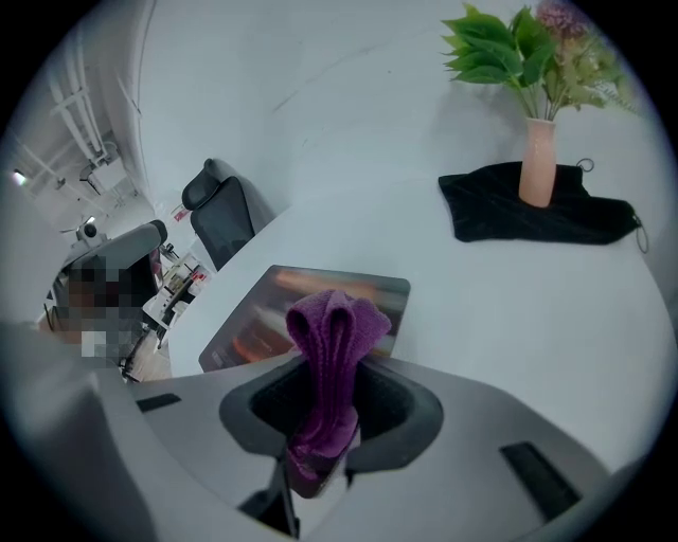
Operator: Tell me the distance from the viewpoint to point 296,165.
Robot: Estimated at 17.7in.
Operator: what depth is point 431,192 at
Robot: The camera is 10.6in from point 431,192.
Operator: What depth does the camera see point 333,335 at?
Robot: Point 333,335 sits about 3.4in away.
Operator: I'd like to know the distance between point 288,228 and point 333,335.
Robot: 15.1in or so.
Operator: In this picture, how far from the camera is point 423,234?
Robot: Approximately 7.8in.
